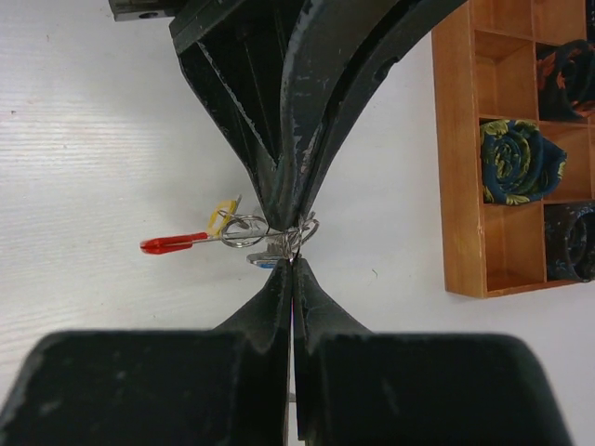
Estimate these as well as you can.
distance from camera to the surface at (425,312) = 15 inches
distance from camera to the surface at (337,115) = 4 inches
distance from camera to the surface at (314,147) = 5 inches
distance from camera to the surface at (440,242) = 15 inches
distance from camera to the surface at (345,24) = 3 inches
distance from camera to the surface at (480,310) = 16 inches
